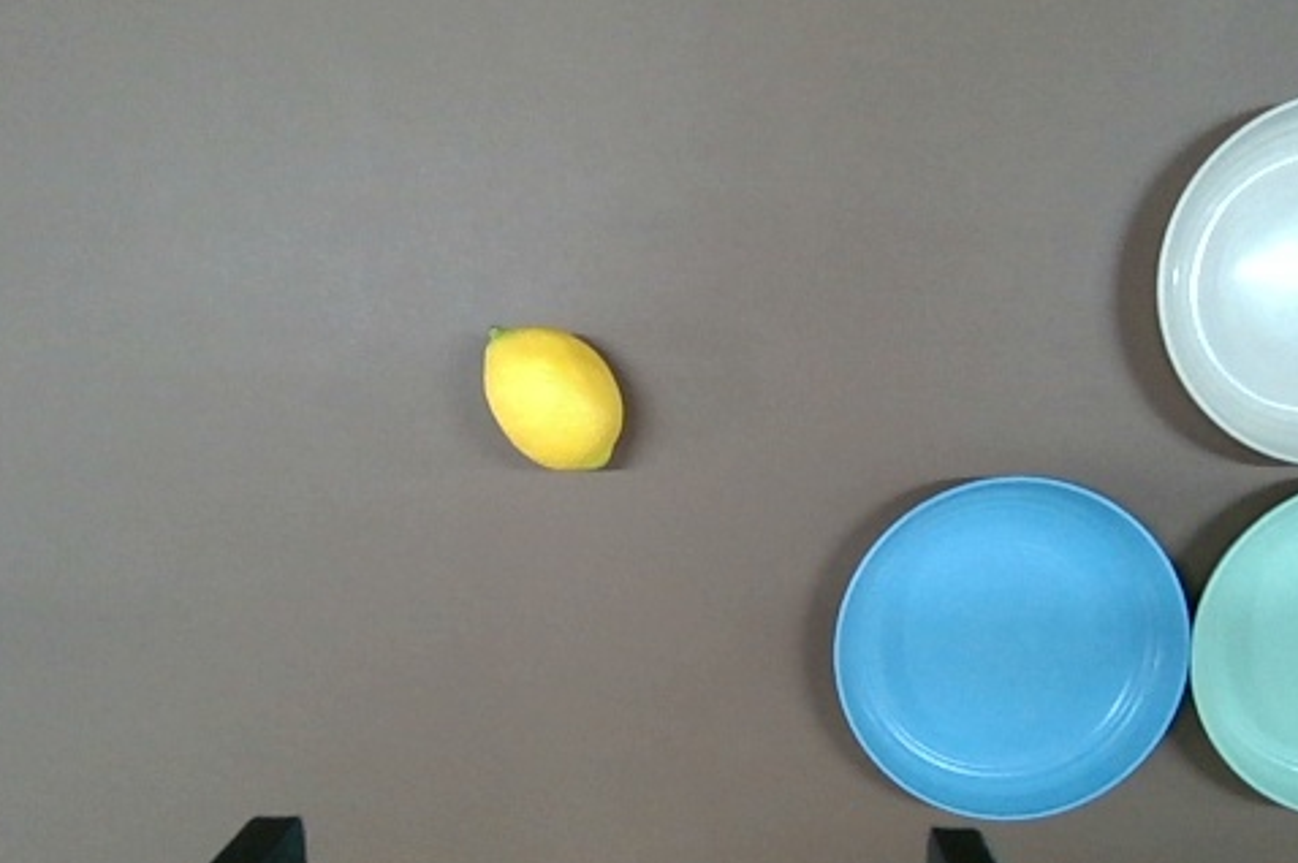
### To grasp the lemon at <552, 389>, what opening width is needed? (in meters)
0.067 m

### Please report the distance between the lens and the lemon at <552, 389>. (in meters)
0.516 m

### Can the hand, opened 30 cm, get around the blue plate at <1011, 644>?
yep

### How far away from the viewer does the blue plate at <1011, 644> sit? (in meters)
0.603 m

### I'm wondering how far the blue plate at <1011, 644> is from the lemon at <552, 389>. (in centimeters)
30.1 cm

